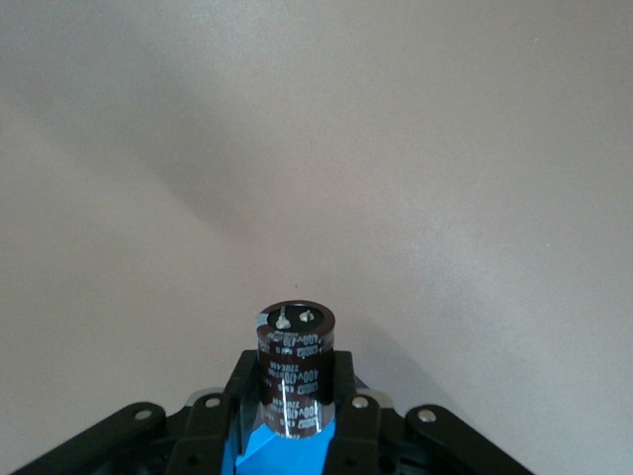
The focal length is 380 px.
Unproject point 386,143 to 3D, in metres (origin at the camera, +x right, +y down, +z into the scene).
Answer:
(0.047, -0.069, 0.270)

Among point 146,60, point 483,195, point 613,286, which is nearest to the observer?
point 146,60

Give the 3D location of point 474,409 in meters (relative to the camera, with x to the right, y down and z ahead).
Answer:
(0.135, 0.146, 0.332)

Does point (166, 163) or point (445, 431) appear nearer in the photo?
point (445, 431)

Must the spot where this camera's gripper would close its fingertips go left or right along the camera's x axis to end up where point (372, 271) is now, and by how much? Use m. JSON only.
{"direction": "right", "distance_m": 0.051}

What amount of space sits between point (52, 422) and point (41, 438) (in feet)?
0.070

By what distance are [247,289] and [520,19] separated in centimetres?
26.7

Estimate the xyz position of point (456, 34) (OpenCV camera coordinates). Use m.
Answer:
(0.090, -0.137, 0.251)

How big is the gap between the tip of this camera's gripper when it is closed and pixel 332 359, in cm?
2.9

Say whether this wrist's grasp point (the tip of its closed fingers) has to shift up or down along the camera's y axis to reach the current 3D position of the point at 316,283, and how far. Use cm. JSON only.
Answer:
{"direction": "up", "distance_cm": 3.0}

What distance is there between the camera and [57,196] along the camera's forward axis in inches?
10.90

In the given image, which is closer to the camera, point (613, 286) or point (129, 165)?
point (129, 165)

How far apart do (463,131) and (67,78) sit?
272 millimetres

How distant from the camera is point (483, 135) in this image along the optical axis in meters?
0.269

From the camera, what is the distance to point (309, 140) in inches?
10.57

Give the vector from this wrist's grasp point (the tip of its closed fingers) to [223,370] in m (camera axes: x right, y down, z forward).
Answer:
(-0.070, 0.045, 0.154)

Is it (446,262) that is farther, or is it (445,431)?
(446,262)

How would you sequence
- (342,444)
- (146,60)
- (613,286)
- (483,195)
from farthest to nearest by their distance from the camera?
(613,286) > (483,195) > (146,60) > (342,444)

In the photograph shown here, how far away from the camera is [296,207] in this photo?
0.282 metres

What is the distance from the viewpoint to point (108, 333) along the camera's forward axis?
0.307 m

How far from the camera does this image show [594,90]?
10.31 inches

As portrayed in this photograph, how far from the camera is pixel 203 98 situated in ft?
0.853

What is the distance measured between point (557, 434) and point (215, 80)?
0.409 metres

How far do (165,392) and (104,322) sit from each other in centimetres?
7.8

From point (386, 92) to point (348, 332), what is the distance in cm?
18.4

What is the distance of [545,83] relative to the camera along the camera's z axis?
10.24 inches

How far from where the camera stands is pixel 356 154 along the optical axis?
10.70 inches
